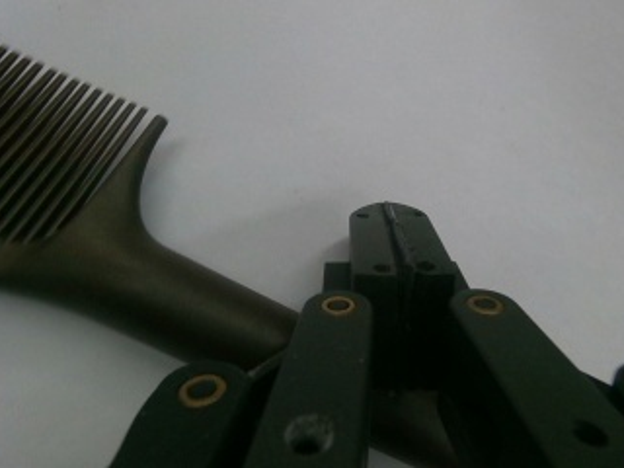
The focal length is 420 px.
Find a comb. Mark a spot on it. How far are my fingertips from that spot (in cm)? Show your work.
Where the fingertips would meet: at (379, 258), depth ≈ 11.2 cm
Comb: at (41, 143), depth ≈ 8.3 cm
Forward = object depth - fingertip depth = 8.3 - 11.2 = -2.9 cm
Right of the fingertips ≈ -7.0 cm
Down from the fingertips ≈ -2.5 cm
Distance = sqrt(forward^2 + right^2 + down^2) = sqrt((-2.9)^2 + (-7.0)^2 + (-2.5)^2) = 8.0 cm
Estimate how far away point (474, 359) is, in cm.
6.3
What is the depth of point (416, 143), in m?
0.13
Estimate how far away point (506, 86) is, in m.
0.14
